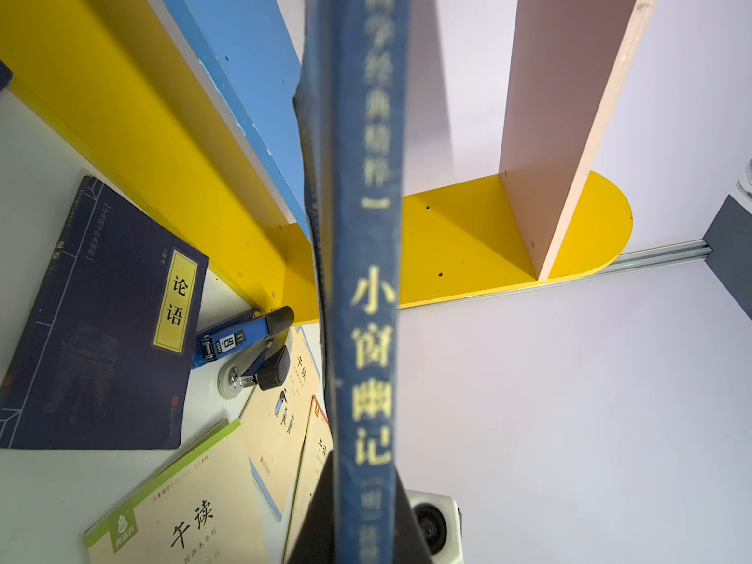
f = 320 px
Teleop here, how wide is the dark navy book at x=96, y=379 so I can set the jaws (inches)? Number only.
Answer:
5.3
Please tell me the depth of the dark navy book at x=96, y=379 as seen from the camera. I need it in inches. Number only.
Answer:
9.6
